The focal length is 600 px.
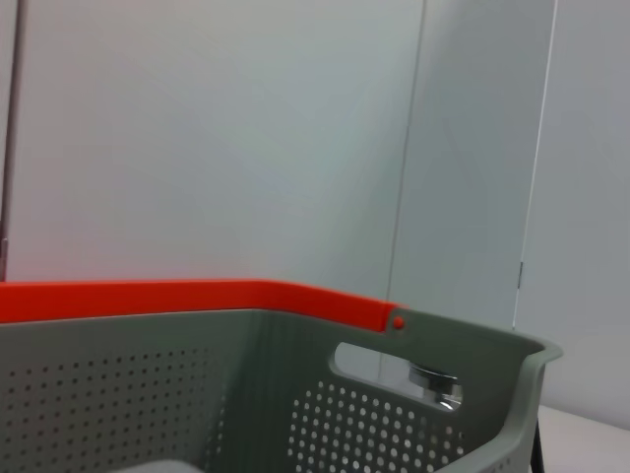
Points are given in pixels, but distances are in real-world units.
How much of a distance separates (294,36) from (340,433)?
33.1 centimetres

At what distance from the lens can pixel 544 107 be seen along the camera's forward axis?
931 mm

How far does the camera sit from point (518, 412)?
11.70 inches

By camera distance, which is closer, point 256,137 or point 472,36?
point 256,137

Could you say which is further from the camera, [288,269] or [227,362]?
[288,269]

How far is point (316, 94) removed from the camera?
0.548 m

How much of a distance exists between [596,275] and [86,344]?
746mm

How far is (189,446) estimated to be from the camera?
0.463 m

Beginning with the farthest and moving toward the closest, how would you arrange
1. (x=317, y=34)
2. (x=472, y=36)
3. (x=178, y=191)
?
(x=472, y=36), (x=317, y=34), (x=178, y=191)

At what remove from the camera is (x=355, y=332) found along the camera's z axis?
1.511ft

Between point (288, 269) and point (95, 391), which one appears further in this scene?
point (288, 269)

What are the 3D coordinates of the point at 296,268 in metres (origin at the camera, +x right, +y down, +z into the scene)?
(-0.011, 0.026, 0.559)

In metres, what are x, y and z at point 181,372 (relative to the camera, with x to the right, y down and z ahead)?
(-0.095, 0.099, 0.451)

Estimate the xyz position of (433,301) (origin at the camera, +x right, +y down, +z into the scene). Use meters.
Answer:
(0.154, 0.075, 0.744)

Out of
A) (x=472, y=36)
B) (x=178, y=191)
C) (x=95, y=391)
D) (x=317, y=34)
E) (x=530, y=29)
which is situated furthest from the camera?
(x=530, y=29)

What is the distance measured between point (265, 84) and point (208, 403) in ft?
0.867

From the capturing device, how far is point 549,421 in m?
0.841

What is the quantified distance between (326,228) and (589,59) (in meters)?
0.564

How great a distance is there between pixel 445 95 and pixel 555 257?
1.199ft

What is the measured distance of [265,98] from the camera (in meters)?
0.505

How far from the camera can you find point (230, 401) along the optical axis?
1.599ft

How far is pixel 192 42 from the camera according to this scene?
0.448 meters

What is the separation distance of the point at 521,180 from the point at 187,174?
59.9 centimetres
